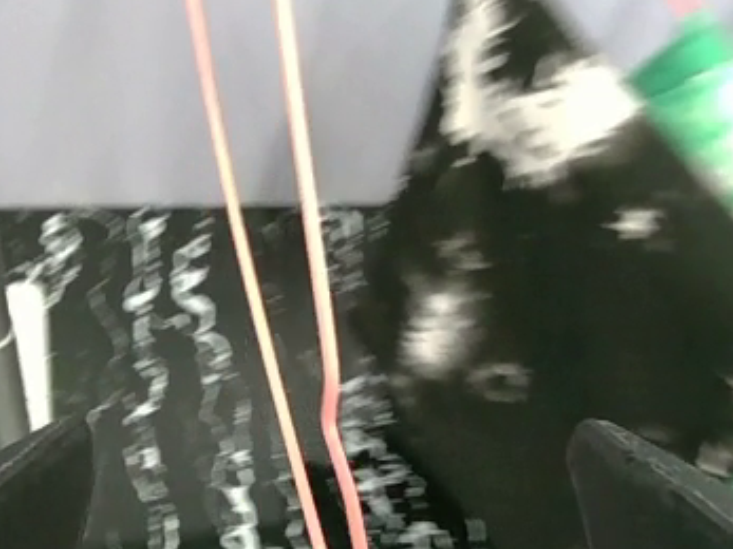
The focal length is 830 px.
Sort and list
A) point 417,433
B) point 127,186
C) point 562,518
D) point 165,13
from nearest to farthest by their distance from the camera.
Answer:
point 562,518 → point 417,433 → point 165,13 → point 127,186

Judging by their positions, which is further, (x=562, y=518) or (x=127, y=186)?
(x=127, y=186)

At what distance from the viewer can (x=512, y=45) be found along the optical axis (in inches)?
15.35

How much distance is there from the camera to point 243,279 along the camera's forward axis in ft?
2.282

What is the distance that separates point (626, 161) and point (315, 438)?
35.2 cm

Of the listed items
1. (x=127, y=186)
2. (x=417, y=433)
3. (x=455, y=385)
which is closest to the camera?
(x=455, y=385)

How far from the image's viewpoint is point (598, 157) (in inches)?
14.46

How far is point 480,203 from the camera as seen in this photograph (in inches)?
16.69

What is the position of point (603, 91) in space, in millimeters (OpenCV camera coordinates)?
(105, -80, 372)

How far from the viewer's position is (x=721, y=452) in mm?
347

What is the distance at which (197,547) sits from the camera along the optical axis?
0.558 m

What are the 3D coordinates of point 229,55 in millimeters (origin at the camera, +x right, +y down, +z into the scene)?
(-100, -158, 607)

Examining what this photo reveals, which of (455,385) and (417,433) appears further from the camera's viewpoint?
(417,433)

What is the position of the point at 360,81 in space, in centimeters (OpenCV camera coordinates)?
(-0.5, -15.0, 65.4)

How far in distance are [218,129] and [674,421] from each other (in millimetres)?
427

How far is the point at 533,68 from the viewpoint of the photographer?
1.258 feet

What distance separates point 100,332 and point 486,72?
38.7cm

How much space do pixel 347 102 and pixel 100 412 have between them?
30.8cm

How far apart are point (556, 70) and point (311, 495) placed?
0.357 metres

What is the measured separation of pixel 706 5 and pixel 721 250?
39.3 centimetres

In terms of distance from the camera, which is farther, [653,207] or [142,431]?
[142,431]

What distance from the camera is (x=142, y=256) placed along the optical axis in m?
0.693

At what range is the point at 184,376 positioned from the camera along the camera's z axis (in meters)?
0.635
